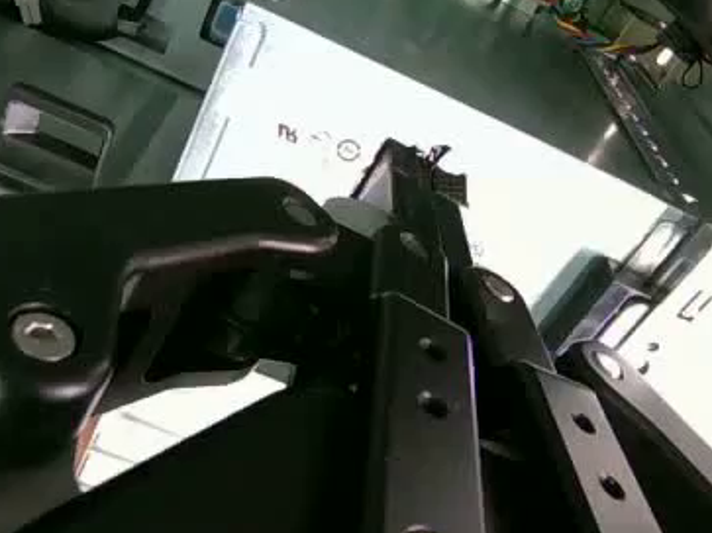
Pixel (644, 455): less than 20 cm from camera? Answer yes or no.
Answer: yes
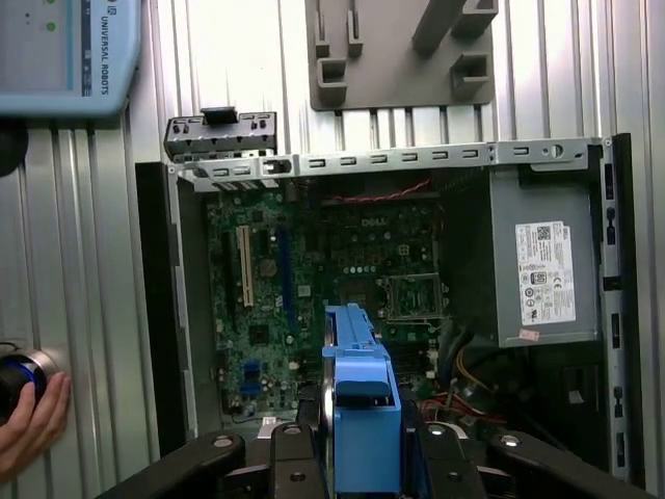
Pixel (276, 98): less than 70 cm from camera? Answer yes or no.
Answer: yes
